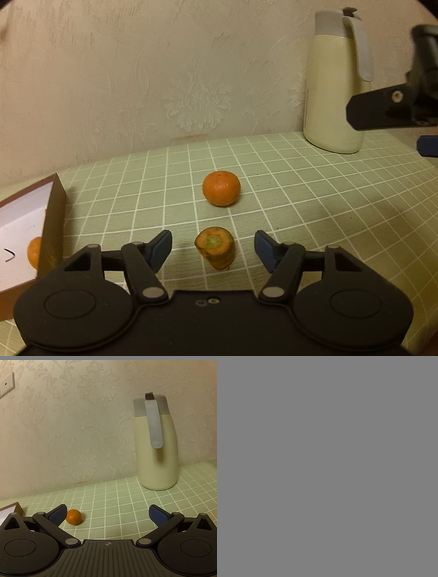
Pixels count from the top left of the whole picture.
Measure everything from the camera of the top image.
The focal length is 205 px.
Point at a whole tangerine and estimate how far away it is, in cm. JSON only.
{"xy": [221, 188], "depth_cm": 22.1}
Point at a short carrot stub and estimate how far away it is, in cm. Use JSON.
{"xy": [216, 251], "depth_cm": 16.0}
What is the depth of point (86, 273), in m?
0.063
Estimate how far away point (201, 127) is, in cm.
40.4
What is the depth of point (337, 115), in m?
0.289
